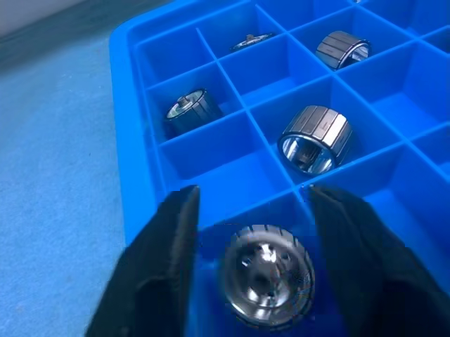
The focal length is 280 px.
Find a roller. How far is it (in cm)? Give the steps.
Position in the image: (268, 284)
Edge pixels: (219, 277), (314, 277)
Apparent size = 314 - 219 = 95 px
Physical size ≈ 3.7 cm
Distance from the camera = focal length · physical size / apparent size = 280 · 3.7 / 95 = 10.9 cm
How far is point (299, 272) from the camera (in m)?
0.10
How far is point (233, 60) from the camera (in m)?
0.18
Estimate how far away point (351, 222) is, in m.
0.07
